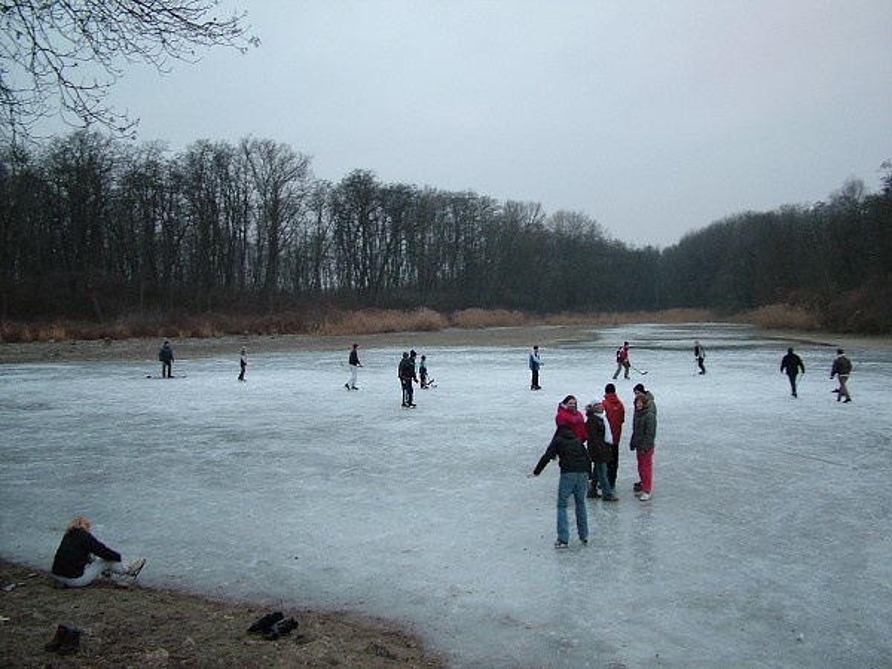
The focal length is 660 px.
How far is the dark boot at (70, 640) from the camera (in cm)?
463.3
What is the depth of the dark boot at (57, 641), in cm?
463.7
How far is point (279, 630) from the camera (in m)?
5.129
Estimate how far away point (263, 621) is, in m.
5.184
